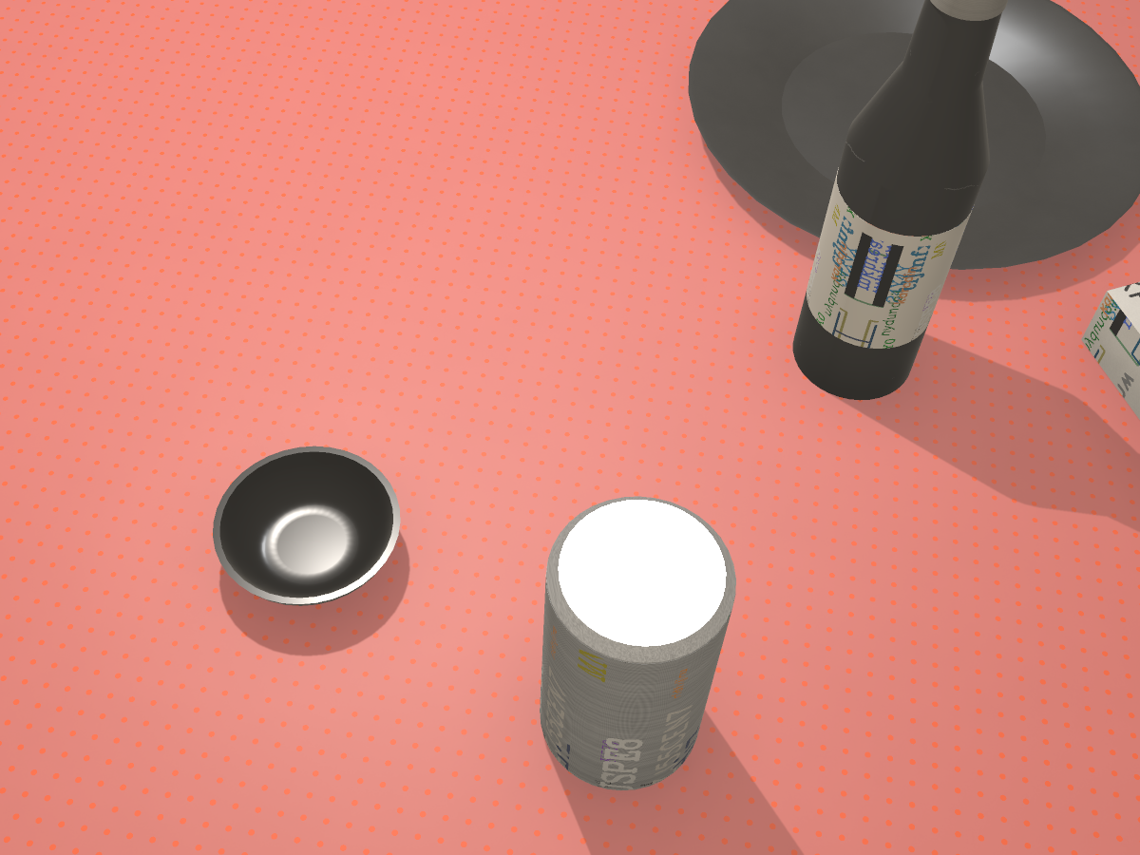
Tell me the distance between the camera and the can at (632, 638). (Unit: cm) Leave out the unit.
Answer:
46.3
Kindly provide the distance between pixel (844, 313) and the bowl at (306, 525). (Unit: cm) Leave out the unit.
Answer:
26.2
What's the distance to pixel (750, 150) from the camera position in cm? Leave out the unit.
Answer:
76.1
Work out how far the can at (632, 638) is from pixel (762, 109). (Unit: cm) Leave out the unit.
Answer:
42.1
